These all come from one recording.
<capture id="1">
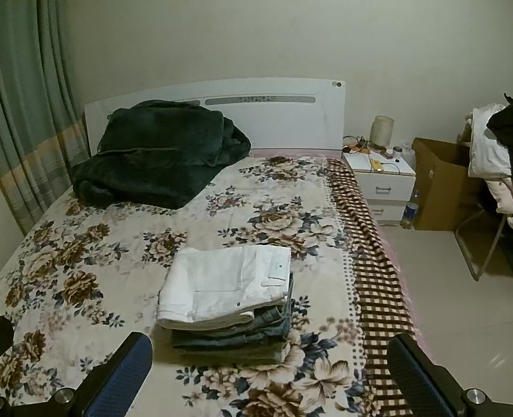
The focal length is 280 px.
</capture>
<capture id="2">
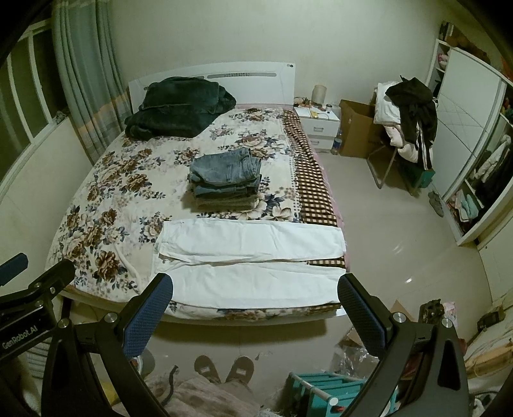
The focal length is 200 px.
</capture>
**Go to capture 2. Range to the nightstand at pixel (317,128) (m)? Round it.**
1.8 metres

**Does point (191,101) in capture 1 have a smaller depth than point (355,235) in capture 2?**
nope

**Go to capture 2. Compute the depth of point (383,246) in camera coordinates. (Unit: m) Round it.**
1.4 metres

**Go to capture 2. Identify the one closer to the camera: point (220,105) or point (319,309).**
point (319,309)

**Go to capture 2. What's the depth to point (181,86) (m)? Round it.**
1.4 metres

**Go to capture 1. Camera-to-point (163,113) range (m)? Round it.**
1.6 metres

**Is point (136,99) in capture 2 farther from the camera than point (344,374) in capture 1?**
yep

